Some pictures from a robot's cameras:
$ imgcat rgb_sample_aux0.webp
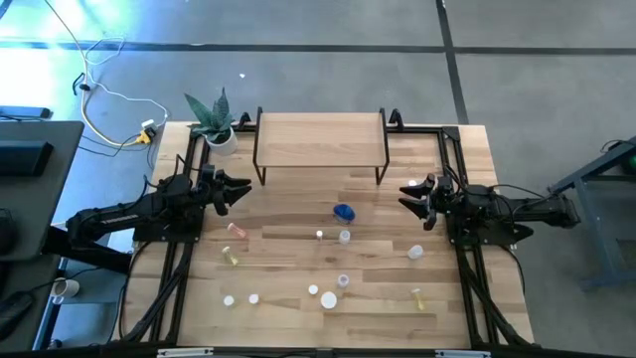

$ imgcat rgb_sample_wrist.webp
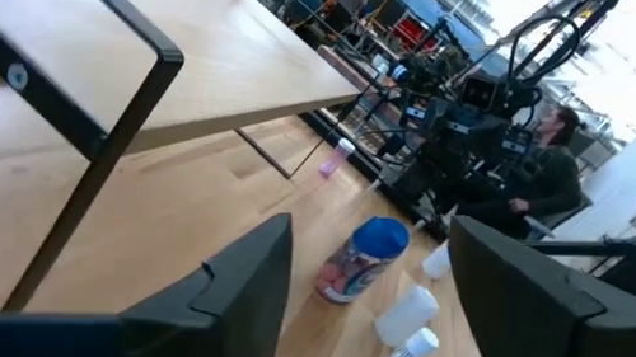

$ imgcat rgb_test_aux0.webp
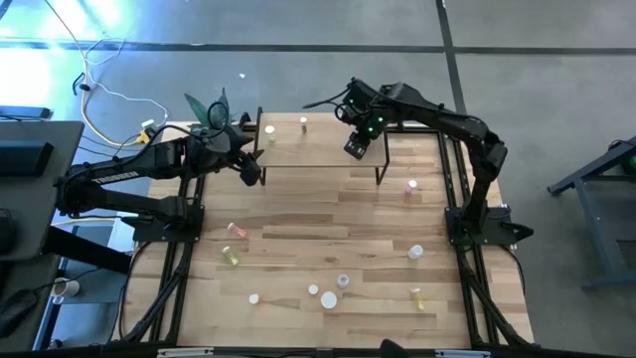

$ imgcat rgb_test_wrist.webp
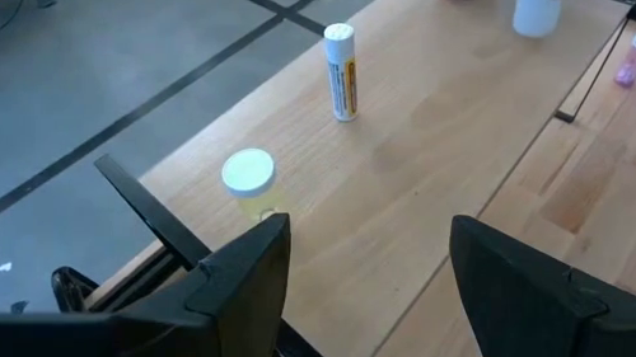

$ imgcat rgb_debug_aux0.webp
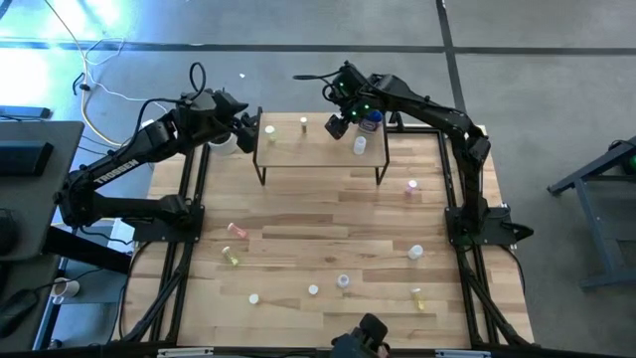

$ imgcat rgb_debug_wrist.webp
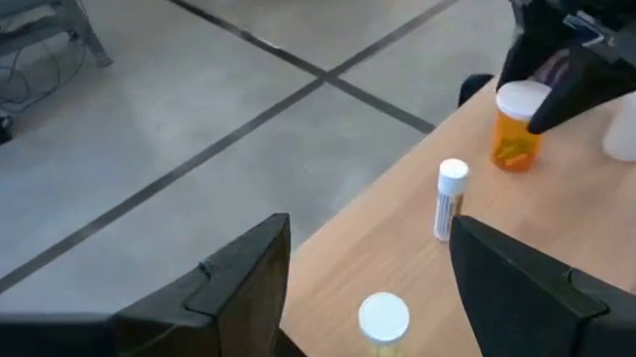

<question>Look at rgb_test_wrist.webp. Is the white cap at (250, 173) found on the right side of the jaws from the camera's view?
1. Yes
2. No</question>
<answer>2. No</answer>
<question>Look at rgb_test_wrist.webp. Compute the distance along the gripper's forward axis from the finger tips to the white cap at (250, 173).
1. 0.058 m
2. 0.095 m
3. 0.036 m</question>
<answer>2. 0.095 m</answer>
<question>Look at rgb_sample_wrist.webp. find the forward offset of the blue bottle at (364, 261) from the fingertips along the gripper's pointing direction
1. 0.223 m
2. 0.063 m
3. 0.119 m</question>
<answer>1. 0.223 m</answer>
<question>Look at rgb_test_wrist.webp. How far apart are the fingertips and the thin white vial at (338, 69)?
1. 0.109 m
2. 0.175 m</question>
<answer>2. 0.175 m</answer>
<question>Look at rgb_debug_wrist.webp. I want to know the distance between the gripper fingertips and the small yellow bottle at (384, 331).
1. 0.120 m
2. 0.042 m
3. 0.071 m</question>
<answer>1. 0.120 m</answer>
